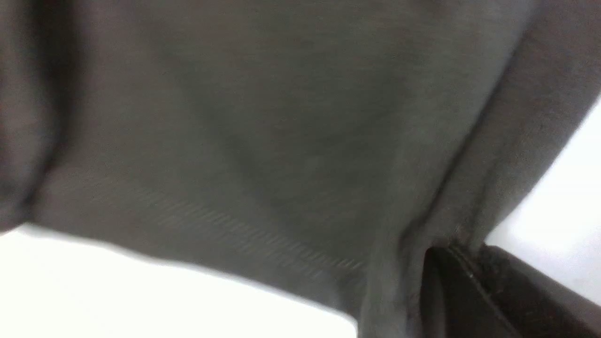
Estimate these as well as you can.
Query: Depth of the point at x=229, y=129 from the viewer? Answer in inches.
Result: 5.2 in.
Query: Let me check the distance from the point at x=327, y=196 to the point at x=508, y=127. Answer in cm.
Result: 5.5 cm.
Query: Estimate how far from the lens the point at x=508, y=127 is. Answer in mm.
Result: 116 mm.
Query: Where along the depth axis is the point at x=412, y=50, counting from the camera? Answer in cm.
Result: 11.4 cm.
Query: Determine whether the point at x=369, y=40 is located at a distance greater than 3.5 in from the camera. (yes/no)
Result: Yes.
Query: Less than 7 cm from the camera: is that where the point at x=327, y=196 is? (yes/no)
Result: No.
